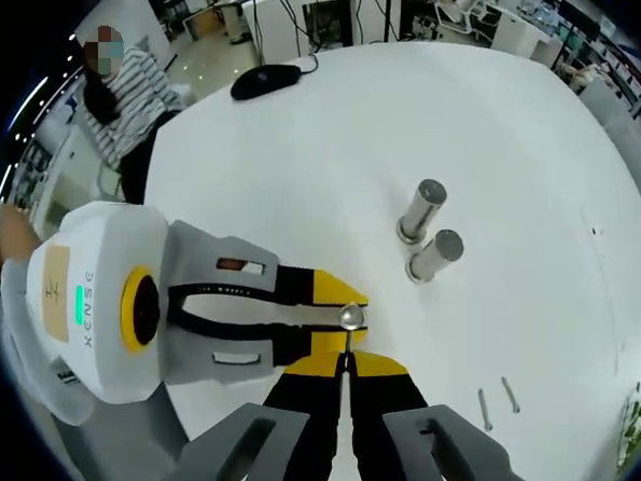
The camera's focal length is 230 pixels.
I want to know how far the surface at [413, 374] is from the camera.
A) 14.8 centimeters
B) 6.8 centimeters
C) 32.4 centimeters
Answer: A
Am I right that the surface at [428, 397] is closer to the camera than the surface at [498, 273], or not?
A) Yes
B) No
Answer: A
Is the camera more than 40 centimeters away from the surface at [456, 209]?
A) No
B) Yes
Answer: A
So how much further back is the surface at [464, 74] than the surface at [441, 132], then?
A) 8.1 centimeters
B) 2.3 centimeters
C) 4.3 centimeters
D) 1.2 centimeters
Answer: C
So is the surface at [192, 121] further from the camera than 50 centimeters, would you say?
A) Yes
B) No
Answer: B
